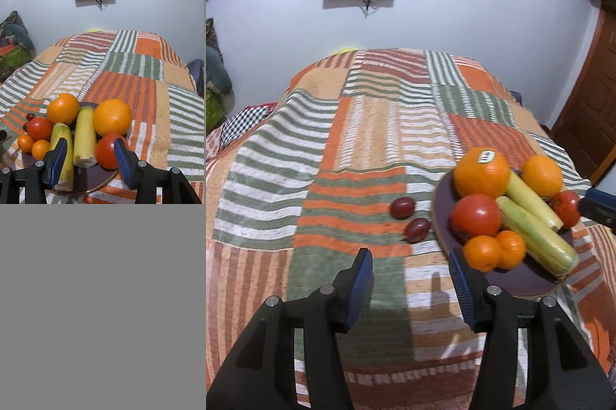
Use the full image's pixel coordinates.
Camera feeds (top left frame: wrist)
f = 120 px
Comparing how far the green box located at (11, 61) and the tomato located at (106, 150) are from the camera, the farther is the green box.
Of the point at (6, 50) and the point at (180, 89), the lower depth value goes to the point at (180, 89).
The point at (18, 154) has a depth from the camera of 17.3cm.
The point at (72, 153) has a depth from the camera of 15.3cm.
The range from the camera to the point at (3, 153) is 17.0cm.
